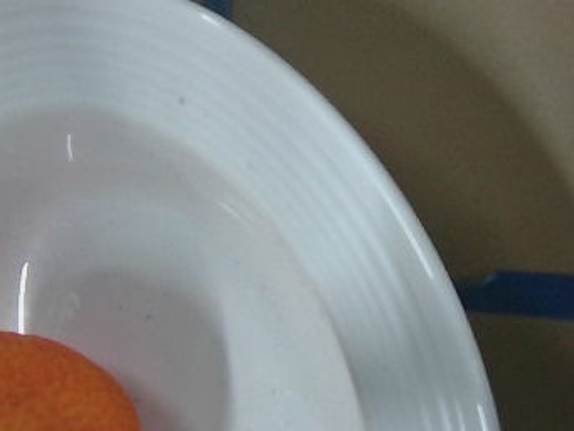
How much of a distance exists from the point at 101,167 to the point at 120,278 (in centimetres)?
3.4

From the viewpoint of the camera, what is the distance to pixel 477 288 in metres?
0.172

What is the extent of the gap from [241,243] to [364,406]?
0.050 metres

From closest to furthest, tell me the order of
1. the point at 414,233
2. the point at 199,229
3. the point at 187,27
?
the point at 414,233
the point at 187,27
the point at 199,229

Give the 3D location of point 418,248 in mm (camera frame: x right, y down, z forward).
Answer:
(24, 6, 141)

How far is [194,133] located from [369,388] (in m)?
0.066

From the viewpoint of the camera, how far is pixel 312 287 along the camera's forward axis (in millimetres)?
163

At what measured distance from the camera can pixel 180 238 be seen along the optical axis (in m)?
0.203

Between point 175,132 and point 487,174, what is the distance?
70 millimetres

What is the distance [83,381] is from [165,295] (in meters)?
0.030

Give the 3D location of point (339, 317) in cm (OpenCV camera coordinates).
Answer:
(1.1, 2.1, 16.0)

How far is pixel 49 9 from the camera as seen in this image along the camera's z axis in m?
0.185

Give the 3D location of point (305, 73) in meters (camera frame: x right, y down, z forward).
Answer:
(0.004, -0.034, 0.187)

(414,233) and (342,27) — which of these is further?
(342,27)

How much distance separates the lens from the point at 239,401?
0.207 meters

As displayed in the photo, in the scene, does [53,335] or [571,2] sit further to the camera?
[53,335]

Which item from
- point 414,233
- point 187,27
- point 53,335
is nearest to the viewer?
point 414,233

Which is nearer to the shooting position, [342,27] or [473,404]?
[473,404]

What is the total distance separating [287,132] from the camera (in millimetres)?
154

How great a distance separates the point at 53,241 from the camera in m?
0.228

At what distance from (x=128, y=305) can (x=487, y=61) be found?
0.393ft

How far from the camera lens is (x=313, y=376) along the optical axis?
18.7 cm

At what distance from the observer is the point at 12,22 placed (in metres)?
0.192
